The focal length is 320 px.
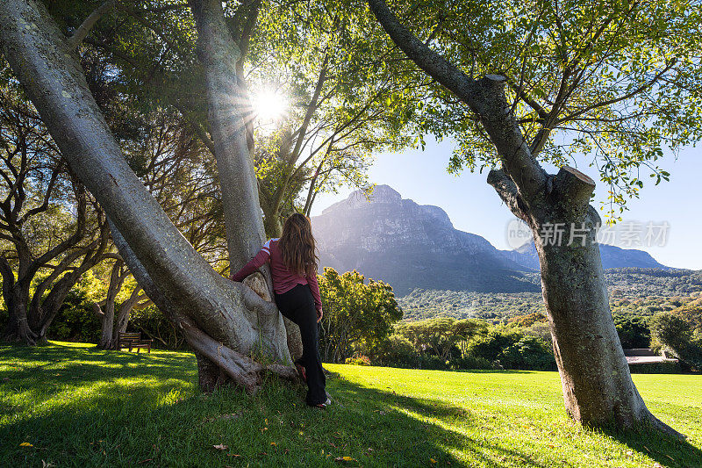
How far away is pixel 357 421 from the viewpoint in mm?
3842

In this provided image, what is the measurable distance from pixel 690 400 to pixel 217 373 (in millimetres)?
14314

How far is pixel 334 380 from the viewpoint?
8.77m

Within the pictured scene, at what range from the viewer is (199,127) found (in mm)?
6574

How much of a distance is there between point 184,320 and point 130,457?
5.74 feet

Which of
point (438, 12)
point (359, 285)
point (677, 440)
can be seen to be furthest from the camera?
point (359, 285)

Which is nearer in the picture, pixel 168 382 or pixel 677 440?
pixel 677 440

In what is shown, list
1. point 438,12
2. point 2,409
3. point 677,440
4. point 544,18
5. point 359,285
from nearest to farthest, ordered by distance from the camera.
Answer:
point 2,409
point 677,440
point 544,18
point 438,12
point 359,285

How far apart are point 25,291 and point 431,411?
18600 mm

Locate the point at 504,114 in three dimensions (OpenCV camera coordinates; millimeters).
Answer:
(2420, -1886, 5051)

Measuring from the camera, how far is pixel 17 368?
6.84 m

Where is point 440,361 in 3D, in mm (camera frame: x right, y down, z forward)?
(10163, 14519, 36469)

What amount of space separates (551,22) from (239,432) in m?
7.42

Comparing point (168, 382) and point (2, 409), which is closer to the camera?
point (2, 409)

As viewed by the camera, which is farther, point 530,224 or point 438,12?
point 438,12

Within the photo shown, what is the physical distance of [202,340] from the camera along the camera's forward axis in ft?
12.7

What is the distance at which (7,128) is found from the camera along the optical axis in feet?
39.1

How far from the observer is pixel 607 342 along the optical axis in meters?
4.37

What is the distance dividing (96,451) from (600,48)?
829 cm

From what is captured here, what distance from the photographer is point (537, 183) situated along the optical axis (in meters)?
4.92

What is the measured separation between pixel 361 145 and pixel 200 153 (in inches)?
288

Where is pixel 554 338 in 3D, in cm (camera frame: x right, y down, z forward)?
(306, 157, 482)

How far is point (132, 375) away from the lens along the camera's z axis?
23.3ft
